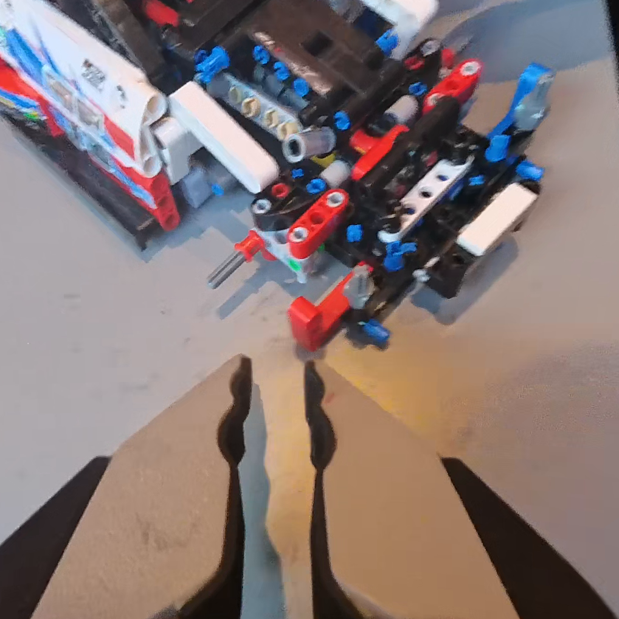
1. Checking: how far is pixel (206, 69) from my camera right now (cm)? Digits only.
15.7
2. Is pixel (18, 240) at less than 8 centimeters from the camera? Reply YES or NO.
NO.
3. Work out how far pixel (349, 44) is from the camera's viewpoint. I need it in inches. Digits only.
6.3
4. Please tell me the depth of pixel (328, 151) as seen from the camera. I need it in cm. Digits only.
16.6
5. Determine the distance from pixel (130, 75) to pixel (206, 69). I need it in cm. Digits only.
2.3
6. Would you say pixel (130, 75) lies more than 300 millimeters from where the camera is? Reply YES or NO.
NO.
